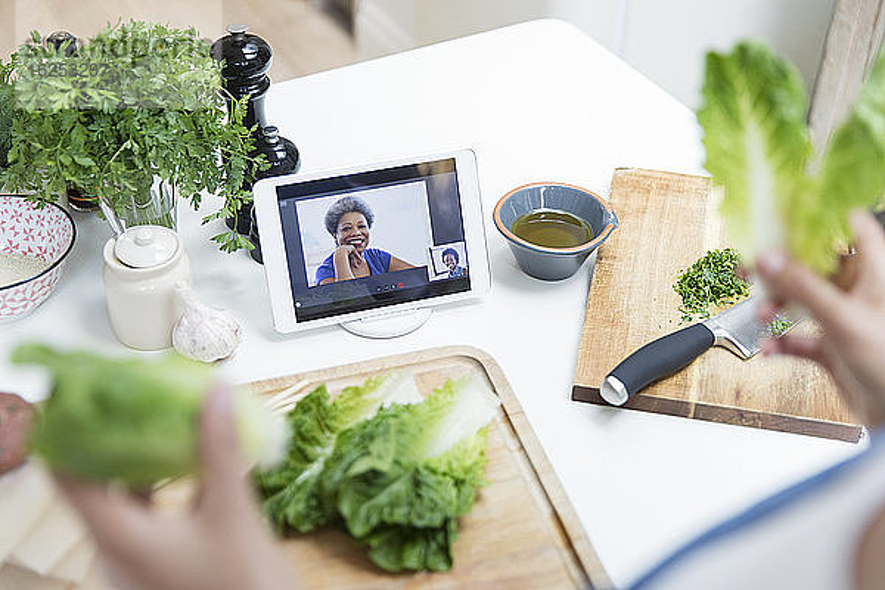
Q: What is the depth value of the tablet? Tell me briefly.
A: It's roughly 1.45 meters from the lens.
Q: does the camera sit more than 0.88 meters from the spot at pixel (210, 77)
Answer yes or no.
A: Yes.
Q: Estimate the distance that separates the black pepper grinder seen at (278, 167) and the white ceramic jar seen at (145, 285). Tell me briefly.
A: They're about 0.23 meters apart.
